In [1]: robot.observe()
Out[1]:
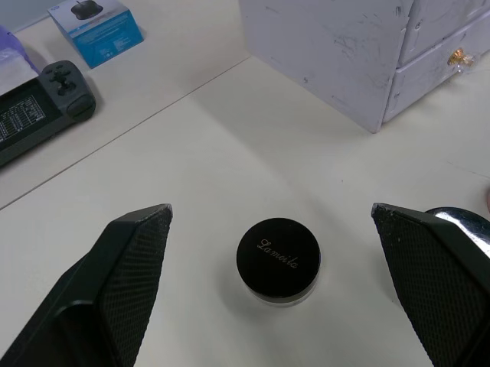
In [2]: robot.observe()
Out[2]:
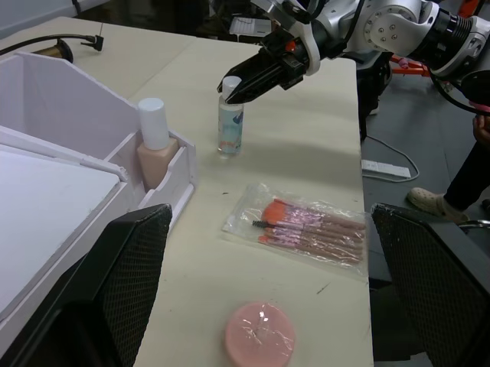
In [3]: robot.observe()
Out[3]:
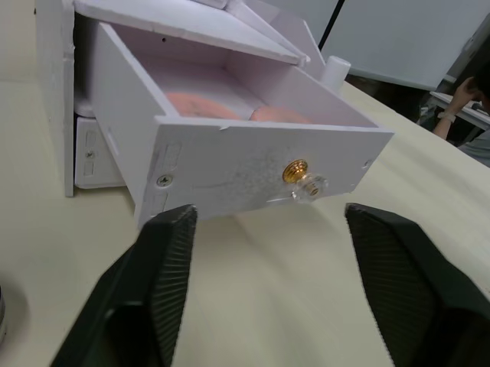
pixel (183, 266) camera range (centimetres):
8.0
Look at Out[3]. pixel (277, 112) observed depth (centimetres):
20.8
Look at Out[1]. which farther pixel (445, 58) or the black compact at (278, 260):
pixel (445, 58)
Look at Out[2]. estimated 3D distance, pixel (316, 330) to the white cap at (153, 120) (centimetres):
23.6
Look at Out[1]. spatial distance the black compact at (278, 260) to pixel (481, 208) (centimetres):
14.2
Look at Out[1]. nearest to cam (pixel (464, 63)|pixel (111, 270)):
pixel (111, 270)
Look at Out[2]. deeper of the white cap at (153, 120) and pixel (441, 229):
white cap at (153, 120)
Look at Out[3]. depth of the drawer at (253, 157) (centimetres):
14.0
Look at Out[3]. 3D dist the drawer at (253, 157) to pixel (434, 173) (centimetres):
47.0
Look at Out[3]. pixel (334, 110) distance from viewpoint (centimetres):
21.0
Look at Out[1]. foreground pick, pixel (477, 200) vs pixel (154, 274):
pixel (154, 274)
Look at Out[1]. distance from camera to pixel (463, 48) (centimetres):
24.8
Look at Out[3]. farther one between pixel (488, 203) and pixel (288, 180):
pixel (488, 203)
